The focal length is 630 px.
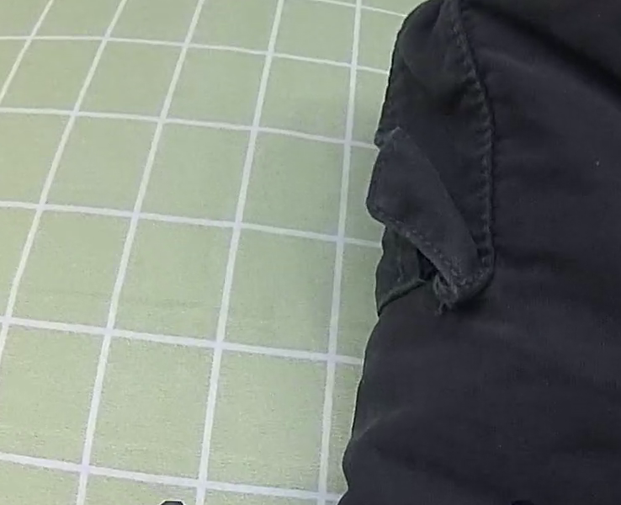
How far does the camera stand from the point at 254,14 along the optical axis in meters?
0.292

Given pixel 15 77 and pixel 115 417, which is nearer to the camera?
pixel 115 417

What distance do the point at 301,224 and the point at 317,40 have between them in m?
0.105

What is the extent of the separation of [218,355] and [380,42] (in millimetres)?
175

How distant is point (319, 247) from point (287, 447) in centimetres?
7.6

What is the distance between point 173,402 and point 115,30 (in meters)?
0.183

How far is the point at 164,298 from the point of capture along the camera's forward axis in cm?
21.6

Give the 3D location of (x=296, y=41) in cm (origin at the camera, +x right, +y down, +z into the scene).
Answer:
(-0.7, -10.1, 28.6)

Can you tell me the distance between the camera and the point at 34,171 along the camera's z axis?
0.237m

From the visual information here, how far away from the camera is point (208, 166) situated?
24.7 cm

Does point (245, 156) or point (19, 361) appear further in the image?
point (245, 156)

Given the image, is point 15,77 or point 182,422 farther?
point 15,77

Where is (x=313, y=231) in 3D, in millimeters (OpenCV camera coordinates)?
(1, -8, 237)

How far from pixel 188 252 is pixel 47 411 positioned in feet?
0.250

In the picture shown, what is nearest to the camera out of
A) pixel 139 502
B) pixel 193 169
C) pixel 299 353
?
pixel 139 502

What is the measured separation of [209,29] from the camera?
0.284m

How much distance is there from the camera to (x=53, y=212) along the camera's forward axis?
229mm

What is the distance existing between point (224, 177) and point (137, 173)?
1.37 inches

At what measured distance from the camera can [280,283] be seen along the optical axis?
22.4 cm

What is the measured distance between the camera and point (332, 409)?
20.1 centimetres

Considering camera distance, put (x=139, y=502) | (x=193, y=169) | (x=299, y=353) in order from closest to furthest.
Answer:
1. (x=139, y=502)
2. (x=299, y=353)
3. (x=193, y=169)

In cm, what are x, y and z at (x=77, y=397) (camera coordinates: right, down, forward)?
(-7.9, 4.7, 19.7)

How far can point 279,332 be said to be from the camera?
0.213m
